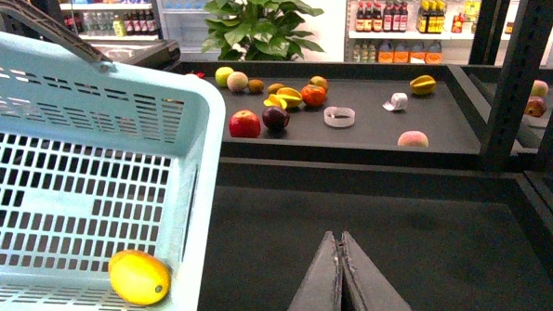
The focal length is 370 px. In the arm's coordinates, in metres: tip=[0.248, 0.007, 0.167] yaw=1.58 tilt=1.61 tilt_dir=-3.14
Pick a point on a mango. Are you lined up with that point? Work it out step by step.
Mango: at (139, 278)
Where the gripper would land if lowered straight down: (326, 240)
Offset right in the image ≈ -0.201 m
Offset up in the image ≈ 0.237 m (as if seen from straight overhead; perspective puts the point's pixel below the landing spot)
Image right, in the arm's axes = (cos(yaw), sin(yaw)) = (cos(1.58), sin(1.58)) = (-0.009, 1.000)
Image up, in the arm's axes = (-sin(yaw), cos(yaw)) = (-1.000, -0.009)
Move = offset right × image right + offset up × image up = -0.201 × (-0.009, 1.000) + 0.237 × (-1.000, -0.009) = (-0.235, -0.203) m
Target = tip + move = (0.248, 0.007) + (-0.235, -0.203) = (0.013, -0.196) m
Distance to move = √((-0.235)² + (-0.203)²) = 0.311 m
Lined up (within 0.02 m)? 0.311 ≥ 0.02, so no
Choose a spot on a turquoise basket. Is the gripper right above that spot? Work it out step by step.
Turquoise basket: at (201, 209)
Where the gripper would land if lowered straight down: (326, 240)
Offset right in the image ≈ -0.111 m
Offset up in the image ≈ 0.227 m
Image right, in the arm's axes = (cos(yaw), sin(yaw)) = (cos(1.58), sin(1.58)) = (-0.009, 1.000)
Image up, in the arm's axes = (-sin(yaw), cos(yaw)) = (-1.000, -0.009)
Move = offset right × image right + offset up × image up = -0.111 × (-0.009, 1.000) + 0.227 × (-1.000, -0.009) = (-0.226, -0.113) m
Target = tip + move = (0.248, 0.007) + (-0.226, -0.113) = (0.022, -0.106) m
Distance to move = √((-0.226)² + (-0.113)²) = 0.253 m
Lined up (within 0.02 m)? 0.253 ≥ 0.02, so no
